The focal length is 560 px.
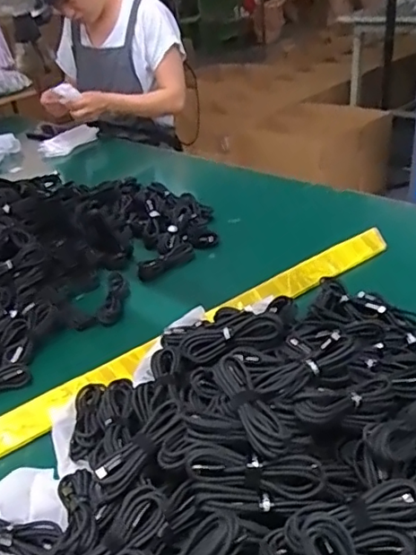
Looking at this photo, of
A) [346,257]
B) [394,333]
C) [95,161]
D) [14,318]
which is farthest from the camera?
[95,161]

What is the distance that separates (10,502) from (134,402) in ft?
0.50

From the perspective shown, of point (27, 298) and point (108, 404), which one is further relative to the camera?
point (27, 298)

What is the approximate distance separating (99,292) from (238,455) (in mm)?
515

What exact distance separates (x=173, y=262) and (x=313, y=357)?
47.9cm

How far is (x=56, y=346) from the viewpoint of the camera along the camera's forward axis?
793 millimetres

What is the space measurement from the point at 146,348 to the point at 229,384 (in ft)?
0.77

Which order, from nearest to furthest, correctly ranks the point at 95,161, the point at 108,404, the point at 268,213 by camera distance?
the point at 108,404 → the point at 268,213 → the point at 95,161

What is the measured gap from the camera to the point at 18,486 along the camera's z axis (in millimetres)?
534

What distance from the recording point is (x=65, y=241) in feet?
3.06

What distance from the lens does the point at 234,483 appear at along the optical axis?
0.44 m

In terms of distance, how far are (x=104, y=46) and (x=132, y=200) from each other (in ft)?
2.57

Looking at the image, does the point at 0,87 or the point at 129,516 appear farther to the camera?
the point at 0,87

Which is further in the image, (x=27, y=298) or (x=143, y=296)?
(x=143, y=296)

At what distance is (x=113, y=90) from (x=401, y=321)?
1235mm

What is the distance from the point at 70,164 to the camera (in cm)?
159.6

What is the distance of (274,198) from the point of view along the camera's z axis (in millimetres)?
1148

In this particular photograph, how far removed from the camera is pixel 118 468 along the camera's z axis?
1.537 feet

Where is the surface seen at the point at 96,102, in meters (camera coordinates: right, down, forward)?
(-0.320, -0.493, 1.610)

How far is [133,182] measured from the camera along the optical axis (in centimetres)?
119.8

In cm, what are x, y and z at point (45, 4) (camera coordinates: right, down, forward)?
(-42.4, -70.1, 147.8)

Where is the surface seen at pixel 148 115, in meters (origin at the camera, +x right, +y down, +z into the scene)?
(-0.184, -0.488, 1.723)

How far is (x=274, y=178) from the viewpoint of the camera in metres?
1.20
